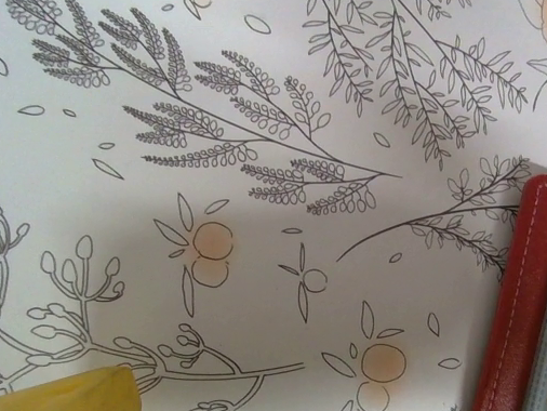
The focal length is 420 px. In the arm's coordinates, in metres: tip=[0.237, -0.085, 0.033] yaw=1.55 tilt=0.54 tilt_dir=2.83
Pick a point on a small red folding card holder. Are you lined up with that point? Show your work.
Small red folding card holder: at (534, 252)
Spot straight below the gripper: (330, 358)
Gap right in the picture ≈ 0.058 m
Gap up in the picture ≈ 0.028 m
Picture right, in the arm's axes = (cos(yaw), sin(yaw)) = (cos(1.55), sin(1.55)) = (0.021, 1.000)
Picture up, in the arm's axes = (-sin(yaw), cos(yaw)) = (-1.000, 0.021)
Move = gap right · picture right + gap up · picture up = 0.058 · (0.021, 1.000) + 0.028 · (-1.000, 0.021) = (-0.027, 0.059) m
Target = tip + move = (0.237, -0.085) + (-0.027, 0.059) = (0.210, -0.026) m
Length of the move = √((-0.027)² + 0.059²) = 0.065 m
Lined up (within 0.02 m)? 0.065 ≥ 0.02, so no
